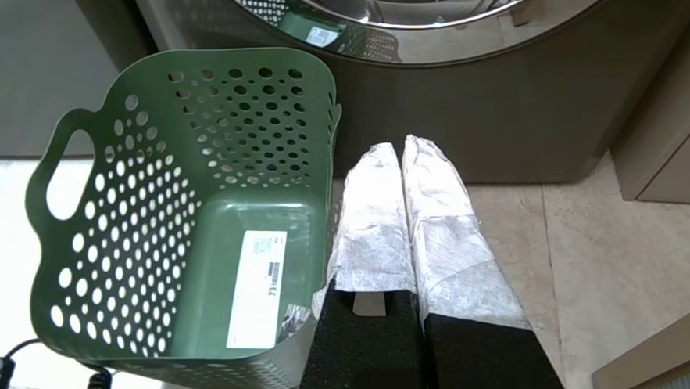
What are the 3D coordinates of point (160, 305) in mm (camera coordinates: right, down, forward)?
(-258, 154, 721)

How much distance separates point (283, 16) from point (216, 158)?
29.5 cm

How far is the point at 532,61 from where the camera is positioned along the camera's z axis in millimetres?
604

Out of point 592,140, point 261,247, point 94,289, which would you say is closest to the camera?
point 94,289

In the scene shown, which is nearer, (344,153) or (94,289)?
(94,289)

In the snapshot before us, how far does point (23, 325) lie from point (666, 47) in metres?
0.975

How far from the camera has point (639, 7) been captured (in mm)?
528

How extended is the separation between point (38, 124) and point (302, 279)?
0.513 metres

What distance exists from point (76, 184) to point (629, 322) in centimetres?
94.1

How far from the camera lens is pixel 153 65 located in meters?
0.636

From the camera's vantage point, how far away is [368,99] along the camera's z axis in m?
0.687

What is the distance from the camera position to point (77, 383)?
2.405 feet

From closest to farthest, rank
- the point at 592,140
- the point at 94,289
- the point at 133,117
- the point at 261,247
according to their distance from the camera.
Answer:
the point at 94,289, the point at 133,117, the point at 592,140, the point at 261,247

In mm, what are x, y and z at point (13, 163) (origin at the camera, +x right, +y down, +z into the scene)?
(-614, -58, 947)

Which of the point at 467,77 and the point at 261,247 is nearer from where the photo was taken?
the point at 467,77

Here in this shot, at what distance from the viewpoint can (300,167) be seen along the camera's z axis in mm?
811

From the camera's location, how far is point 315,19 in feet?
1.867

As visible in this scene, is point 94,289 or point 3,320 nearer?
point 94,289

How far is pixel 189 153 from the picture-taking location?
76.6 centimetres

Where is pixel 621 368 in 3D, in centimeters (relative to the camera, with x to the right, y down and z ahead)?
(33.4, 20.9, 60.5)

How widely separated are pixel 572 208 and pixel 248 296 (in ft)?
1.773

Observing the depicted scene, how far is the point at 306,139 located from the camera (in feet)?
2.459

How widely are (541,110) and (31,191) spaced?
1.998ft
